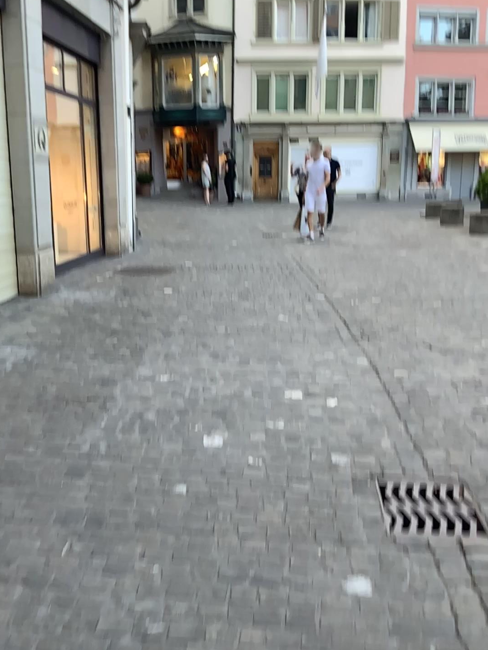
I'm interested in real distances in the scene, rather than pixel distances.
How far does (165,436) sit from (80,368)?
129cm

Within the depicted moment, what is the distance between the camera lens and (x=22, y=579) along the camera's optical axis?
232cm

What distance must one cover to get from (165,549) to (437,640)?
37.6 inches

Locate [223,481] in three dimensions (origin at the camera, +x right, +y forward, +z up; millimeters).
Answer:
(-91, 3150, -678)

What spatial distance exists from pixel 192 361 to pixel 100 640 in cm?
294

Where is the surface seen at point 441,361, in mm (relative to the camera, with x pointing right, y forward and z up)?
(1354, 5010, -253)

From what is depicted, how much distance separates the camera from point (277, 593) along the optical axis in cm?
229

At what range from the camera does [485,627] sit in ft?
7.07

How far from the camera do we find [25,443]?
11.3 ft

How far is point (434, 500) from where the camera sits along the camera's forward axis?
3.01 meters

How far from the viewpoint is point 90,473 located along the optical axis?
10.3 feet

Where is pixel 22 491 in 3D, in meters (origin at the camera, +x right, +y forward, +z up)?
(-0.91, 2.95, -0.68)

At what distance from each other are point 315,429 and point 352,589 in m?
1.50

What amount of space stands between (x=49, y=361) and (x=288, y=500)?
240cm

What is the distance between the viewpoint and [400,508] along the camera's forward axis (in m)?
2.95

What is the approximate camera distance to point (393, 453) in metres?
3.52

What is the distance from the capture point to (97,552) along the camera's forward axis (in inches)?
98.6
